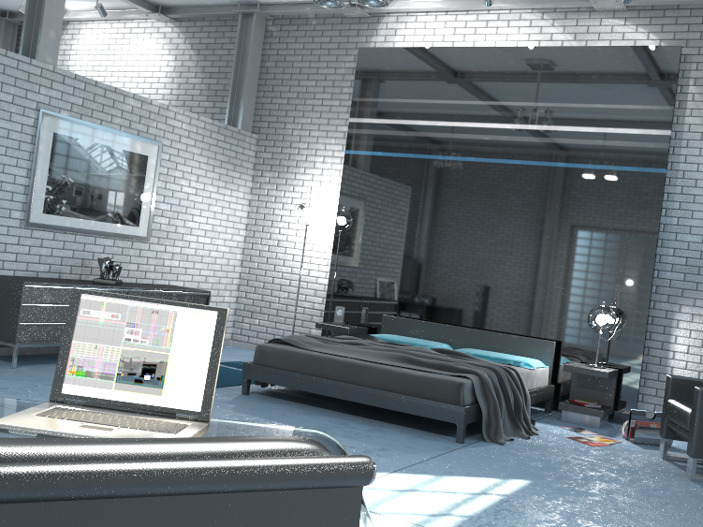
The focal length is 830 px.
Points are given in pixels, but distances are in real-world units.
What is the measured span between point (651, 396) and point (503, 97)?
3.21 meters

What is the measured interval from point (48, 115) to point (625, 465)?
5.47 m

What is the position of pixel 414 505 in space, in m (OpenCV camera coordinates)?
(0.31, 1.20, 4.11)

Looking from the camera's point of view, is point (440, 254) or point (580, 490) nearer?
point (580, 490)

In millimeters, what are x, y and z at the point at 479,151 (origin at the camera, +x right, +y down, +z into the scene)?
(1294, -1133, 8301)

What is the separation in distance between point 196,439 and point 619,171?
7.40m

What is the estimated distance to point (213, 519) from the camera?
72 cm

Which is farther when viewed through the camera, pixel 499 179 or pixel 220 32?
pixel 220 32

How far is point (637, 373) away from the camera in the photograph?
24.3 ft

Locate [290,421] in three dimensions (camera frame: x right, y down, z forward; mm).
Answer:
(-420, 1101, 5820)

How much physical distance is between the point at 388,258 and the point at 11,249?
3603 mm

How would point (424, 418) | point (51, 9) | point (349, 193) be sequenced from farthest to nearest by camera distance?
point (349, 193) > point (51, 9) > point (424, 418)

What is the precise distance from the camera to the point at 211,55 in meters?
10.3

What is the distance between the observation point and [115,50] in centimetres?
1109

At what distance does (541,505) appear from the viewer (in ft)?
14.3

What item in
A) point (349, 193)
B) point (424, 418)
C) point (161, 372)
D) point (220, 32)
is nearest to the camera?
point (161, 372)

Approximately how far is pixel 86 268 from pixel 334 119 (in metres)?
3.18

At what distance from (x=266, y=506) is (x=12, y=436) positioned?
1150 millimetres

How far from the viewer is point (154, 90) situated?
10.7 metres

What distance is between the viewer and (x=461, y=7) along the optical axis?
842 cm

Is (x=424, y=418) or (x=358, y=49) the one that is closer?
(x=424, y=418)

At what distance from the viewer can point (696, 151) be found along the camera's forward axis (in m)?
7.40

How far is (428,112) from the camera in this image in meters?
8.61
